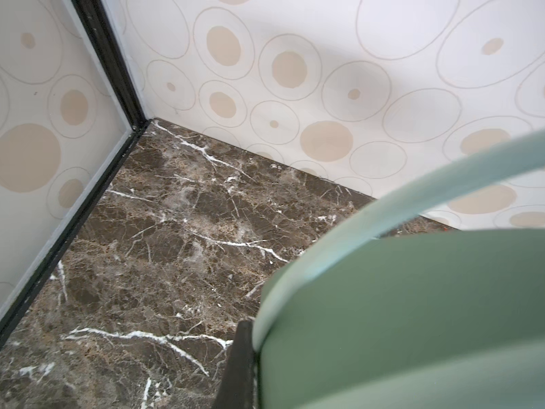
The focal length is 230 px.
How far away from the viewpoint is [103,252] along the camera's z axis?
39.4 cm

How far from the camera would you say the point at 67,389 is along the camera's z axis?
31.5 centimetres

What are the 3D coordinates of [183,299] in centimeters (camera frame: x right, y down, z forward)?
(-15.9, 15.7, 39.4)

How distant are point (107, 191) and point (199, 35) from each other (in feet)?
1.06

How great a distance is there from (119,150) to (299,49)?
45.2 centimetres

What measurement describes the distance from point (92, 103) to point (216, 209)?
306mm

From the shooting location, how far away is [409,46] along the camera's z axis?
309 mm

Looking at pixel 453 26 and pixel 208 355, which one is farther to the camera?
pixel 208 355

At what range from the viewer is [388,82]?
0.35 metres

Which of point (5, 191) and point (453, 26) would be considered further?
point (5, 191)

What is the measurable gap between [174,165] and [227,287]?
10.66 inches

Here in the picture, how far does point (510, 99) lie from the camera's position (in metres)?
0.33

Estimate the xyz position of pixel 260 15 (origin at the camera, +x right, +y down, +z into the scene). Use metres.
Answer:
(-0.019, -0.244, 0.317)

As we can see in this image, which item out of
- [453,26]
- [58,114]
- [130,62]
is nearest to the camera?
[453,26]

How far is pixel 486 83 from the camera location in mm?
323

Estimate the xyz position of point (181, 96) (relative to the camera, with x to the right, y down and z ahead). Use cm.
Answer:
(-19.4, -21.2, 47.0)

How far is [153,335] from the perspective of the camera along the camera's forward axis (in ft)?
1.19

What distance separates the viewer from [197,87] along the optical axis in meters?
0.44

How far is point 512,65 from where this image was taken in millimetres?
300

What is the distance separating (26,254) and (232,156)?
1.374 ft

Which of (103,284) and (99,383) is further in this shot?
(103,284)

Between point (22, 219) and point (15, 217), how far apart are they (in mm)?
13

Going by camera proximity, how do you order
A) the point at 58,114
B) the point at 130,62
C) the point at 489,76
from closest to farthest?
the point at 489,76 → the point at 58,114 → the point at 130,62
